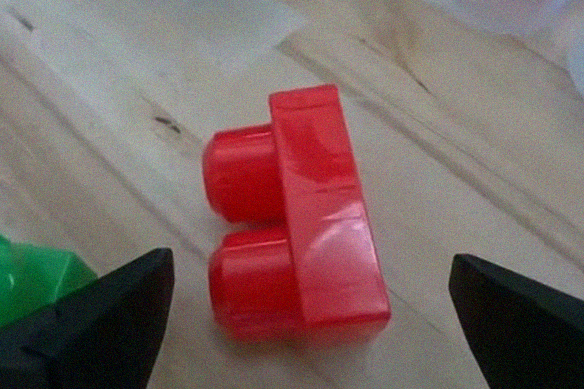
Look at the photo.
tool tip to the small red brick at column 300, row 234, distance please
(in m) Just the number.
0.015
